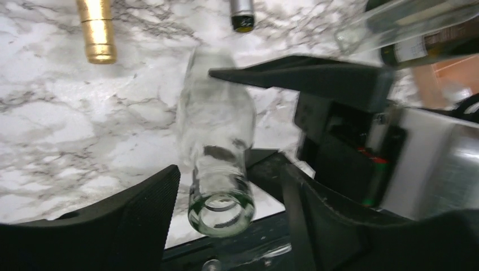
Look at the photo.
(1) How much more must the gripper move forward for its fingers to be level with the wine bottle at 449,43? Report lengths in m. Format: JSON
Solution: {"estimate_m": 0.265}
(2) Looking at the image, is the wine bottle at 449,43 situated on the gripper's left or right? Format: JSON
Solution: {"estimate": "right"}
